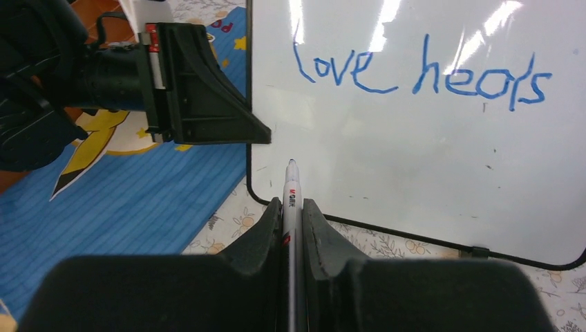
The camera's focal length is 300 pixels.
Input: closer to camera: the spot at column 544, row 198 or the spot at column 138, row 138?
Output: spot at column 544, row 198
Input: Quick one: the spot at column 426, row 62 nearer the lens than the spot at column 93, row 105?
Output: Yes.
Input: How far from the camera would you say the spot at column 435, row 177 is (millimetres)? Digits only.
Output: 246
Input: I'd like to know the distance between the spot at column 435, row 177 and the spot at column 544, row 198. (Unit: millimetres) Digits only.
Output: 80
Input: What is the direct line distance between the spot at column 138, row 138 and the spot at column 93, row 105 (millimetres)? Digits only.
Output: 113
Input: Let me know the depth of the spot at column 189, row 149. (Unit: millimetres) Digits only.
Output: 367
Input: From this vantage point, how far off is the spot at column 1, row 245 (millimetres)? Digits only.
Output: 311
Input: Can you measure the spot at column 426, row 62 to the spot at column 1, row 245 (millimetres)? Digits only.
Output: 444
